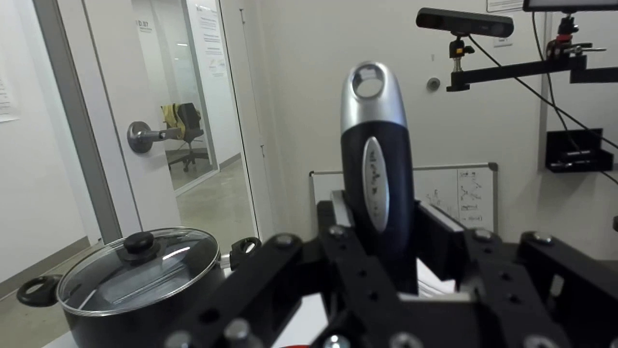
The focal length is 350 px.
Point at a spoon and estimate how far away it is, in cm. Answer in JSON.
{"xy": [376, 179], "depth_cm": 14.3}
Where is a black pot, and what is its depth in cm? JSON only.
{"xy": [116, 328], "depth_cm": 48.5}
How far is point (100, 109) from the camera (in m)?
0.937
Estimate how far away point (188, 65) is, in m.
4.249
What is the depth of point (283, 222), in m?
2.180
